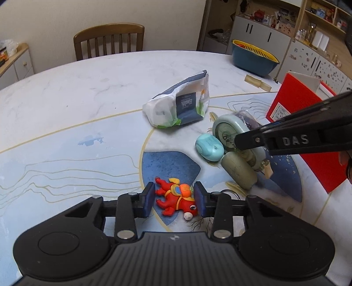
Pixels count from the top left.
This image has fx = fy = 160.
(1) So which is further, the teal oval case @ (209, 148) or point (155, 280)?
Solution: It's the teal oval case @ (209, 148).
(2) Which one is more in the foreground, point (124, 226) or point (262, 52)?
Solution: Point (124, 226), I think.
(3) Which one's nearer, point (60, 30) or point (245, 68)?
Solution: Should be point (245, 68).
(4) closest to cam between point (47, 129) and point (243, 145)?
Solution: The closer one is point (243, 145).
